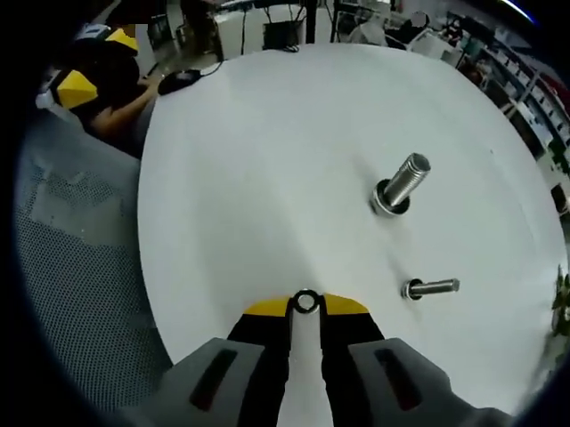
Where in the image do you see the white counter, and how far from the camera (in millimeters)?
(267, 177), 178 millimeters

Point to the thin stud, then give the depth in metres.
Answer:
[432,286], 0.102 metres

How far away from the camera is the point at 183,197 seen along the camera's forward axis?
6.70 inches

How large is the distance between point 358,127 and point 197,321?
0.885 ft

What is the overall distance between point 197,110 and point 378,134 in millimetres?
267

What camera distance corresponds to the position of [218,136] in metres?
0.203

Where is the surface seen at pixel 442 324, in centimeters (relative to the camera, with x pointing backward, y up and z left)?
(-11.9, -11.0, -13.9)

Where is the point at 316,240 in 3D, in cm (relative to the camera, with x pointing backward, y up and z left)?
(-15.4, -2.4, -1.4)

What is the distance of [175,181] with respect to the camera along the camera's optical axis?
178 millimetres

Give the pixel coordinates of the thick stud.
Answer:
[401,182]

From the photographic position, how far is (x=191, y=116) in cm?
22.6

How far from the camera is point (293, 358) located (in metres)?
0.116

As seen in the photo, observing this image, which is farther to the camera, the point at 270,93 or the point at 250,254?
the point at 270,93

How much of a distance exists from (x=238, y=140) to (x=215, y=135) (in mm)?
36

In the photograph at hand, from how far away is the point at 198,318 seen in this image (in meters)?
0.125

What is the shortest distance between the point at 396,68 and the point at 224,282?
0.539 meters

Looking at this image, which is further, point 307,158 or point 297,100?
point 297,100

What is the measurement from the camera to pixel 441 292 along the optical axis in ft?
0.300

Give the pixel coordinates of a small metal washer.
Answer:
[306, 302]

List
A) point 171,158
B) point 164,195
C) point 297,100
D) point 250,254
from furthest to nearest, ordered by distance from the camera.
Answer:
point 297,100 > point 171,158 > point 164,195 > point 250,254

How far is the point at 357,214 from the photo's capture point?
0.164 m
